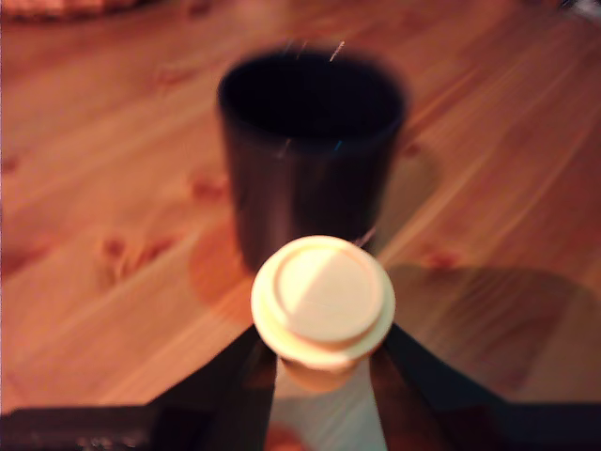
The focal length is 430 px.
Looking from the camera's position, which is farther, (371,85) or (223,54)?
(223,54)

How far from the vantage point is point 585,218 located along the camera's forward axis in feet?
0.90

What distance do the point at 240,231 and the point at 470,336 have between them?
0.419 feet

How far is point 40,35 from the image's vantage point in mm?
413

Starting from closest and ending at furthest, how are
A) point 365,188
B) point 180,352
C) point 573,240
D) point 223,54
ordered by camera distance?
point 365,188 → point 180,352 → point 573,240 → point 223,54

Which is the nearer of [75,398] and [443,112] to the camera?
[75,398]

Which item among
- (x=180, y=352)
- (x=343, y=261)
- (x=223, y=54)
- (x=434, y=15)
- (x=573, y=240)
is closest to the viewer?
(x=343, y=261)

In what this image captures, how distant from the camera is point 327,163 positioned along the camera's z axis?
0.532ft

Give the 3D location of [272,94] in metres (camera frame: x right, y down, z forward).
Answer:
(-0.014, -0.067, 0.216)

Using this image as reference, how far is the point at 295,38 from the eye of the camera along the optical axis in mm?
429

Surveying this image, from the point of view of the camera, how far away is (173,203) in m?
0.27

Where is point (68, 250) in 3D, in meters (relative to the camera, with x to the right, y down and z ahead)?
(-0.131, 0.014, 0.243)

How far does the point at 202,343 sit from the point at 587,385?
18.3 cm

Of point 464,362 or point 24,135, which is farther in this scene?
point 24,135

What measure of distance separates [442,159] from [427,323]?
0.14 m

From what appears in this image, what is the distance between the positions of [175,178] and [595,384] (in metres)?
0.26

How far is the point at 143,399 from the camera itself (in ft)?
0.62

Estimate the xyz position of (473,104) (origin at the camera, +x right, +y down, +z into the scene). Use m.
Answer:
(0.146, -0.102, 0.359)

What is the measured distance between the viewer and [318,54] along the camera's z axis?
210mm

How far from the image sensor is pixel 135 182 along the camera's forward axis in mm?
282

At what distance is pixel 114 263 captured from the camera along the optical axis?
0.781 ft

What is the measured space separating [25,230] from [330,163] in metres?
0.20

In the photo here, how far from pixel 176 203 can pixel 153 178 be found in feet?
0.10
